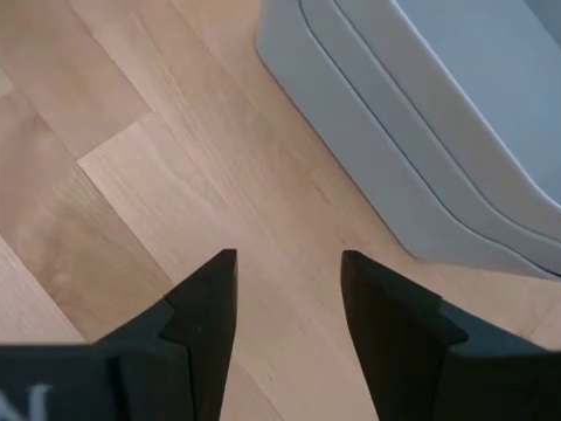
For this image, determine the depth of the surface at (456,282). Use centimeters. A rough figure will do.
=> About 22 cm from the camera.
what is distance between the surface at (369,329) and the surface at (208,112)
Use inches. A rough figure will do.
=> Somewhere around 6 in.
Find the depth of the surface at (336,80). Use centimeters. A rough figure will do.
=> Depth: 16 cm.
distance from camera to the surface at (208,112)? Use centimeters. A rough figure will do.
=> The camera is 20 cm from the surface at (208,112).
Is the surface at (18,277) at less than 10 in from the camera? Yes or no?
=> yes
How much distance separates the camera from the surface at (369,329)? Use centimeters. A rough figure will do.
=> I'd estimate 9 cm.
